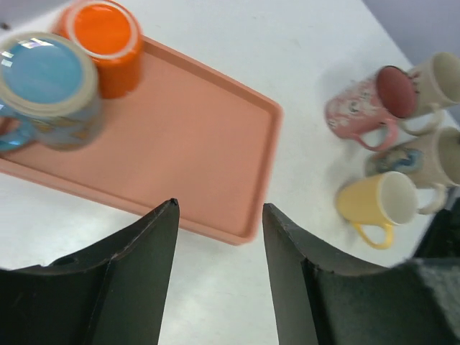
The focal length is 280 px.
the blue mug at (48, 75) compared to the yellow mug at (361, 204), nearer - The blue mug
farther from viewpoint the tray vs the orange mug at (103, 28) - The tray
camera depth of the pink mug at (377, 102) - 42 cm
